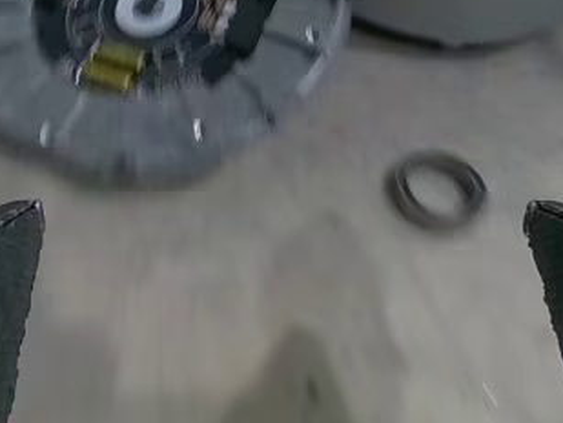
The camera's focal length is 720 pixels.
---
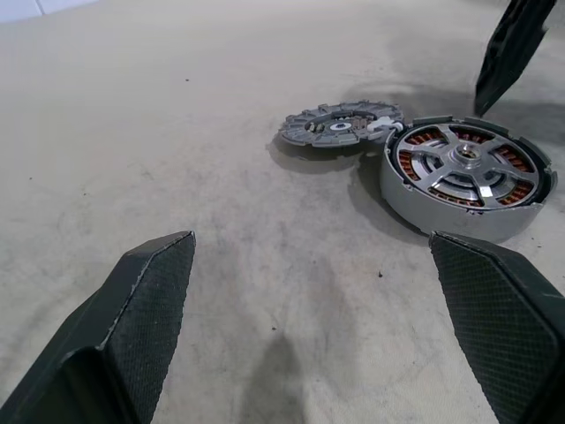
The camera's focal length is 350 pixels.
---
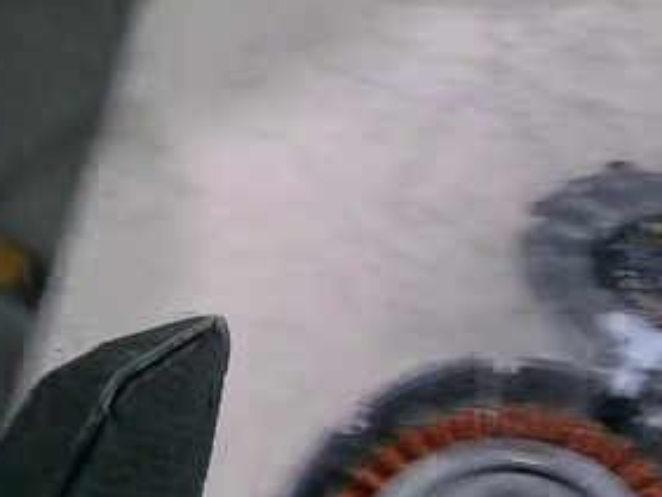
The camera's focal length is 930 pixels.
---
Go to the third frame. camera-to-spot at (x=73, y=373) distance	8.2 cm
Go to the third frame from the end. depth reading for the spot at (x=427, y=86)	18.1 cm
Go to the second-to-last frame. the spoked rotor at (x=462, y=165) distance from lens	19.7 cm
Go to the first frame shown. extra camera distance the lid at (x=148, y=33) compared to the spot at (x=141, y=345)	2.9 cm
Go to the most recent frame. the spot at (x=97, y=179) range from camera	29.1 cm
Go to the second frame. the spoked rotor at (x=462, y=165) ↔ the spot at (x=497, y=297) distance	14.5 cm
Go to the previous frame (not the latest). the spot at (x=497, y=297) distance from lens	7.2 cm
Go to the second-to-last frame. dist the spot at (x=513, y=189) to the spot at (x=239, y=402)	17.4 cm
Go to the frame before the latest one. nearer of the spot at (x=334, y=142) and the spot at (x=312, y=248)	the spot at (x=312, y=248)
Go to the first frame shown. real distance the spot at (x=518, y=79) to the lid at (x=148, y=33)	9.5 cm
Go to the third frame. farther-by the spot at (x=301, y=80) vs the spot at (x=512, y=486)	12.4 cm
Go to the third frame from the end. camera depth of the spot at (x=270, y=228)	15.0 cm
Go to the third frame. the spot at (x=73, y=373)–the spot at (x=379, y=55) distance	24.0 cm
